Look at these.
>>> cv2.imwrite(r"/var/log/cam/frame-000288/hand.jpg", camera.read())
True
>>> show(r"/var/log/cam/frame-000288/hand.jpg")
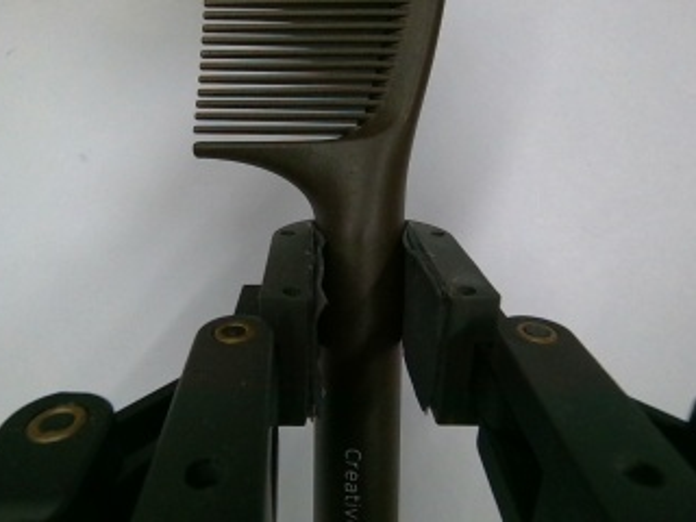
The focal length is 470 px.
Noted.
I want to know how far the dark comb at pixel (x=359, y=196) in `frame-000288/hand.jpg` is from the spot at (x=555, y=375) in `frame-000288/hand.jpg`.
Close to 4.5 cm.
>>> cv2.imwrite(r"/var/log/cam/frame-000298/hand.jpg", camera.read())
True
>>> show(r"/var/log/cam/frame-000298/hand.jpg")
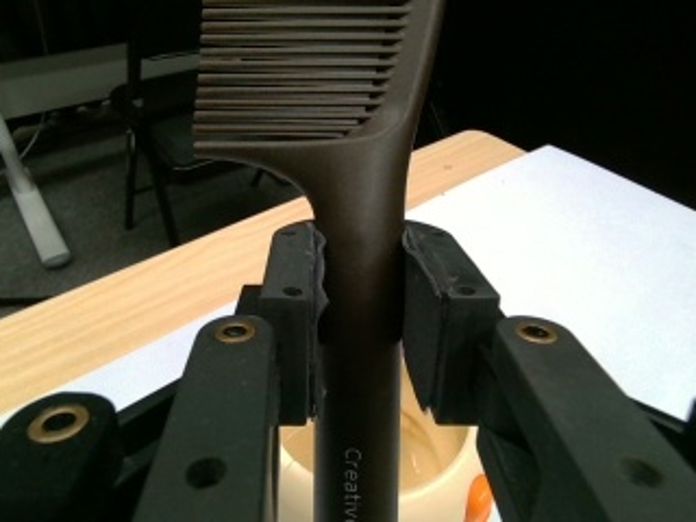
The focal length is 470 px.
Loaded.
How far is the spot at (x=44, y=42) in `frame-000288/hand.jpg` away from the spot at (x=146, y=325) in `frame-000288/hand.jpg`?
It comes to 11.1 cm.
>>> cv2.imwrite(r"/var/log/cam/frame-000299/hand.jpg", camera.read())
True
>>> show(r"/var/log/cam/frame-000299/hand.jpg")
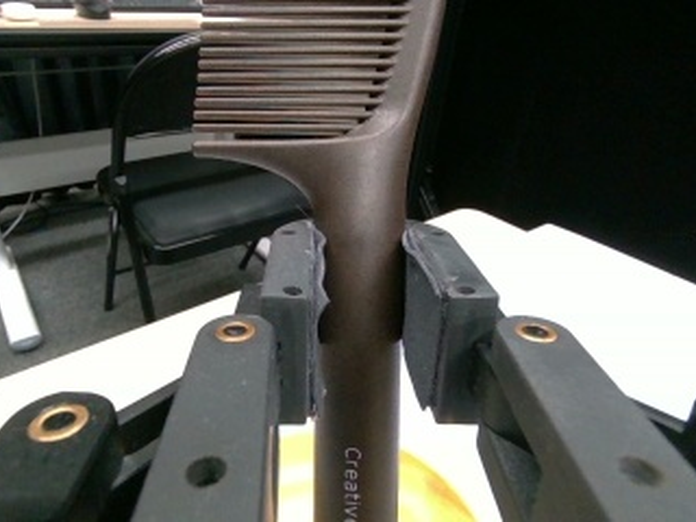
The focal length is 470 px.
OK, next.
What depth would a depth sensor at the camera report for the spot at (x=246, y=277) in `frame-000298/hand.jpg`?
Maybe 38.5 cm.
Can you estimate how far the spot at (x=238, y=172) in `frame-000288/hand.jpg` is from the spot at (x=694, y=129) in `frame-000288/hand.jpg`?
Just about 15.9 cm.
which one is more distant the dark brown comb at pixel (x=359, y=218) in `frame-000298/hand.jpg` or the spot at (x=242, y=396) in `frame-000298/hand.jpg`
The more distant is the dark brown comb at pixel (x=359, y=218) in `frame-000298/hand.jpg`.
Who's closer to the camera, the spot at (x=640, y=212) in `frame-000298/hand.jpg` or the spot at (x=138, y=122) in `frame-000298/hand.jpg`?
Should be the spot at (x=640, y=212) in `frame-000298/hand.jpg`.
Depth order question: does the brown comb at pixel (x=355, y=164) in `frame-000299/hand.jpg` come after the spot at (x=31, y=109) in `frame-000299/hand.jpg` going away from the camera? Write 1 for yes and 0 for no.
0
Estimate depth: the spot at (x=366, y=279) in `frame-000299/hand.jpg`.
Depth: 10.1 cm.
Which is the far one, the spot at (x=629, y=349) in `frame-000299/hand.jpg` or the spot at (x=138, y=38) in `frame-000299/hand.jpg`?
It would be the spot at (x=138, y=38) in `frame-000299/hand.jpg`.
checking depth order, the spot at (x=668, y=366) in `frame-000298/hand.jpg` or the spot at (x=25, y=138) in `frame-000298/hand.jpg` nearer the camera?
The spot at (x=668, y=366) in `frame-000298/hand.jpg`.
